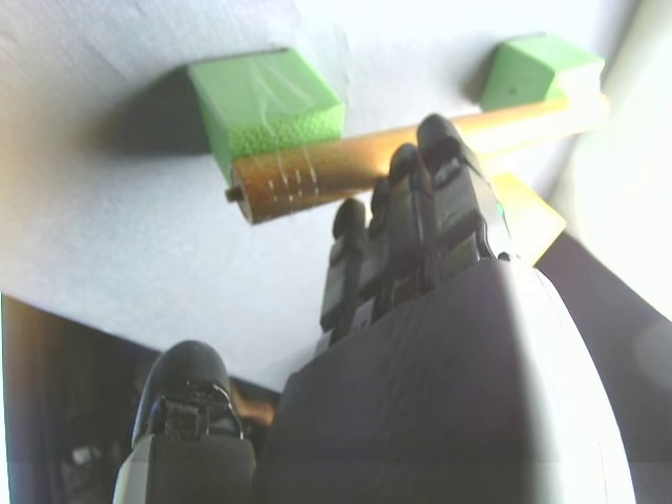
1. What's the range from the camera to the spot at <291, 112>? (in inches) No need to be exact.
6 in
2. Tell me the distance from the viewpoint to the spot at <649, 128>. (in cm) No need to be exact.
38 cm
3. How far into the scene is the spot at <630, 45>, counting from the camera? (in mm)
352 mm
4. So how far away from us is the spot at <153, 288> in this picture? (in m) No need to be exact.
0.28 m
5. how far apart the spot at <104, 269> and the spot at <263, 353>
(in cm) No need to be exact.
26 cm
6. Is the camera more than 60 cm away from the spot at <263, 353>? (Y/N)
N
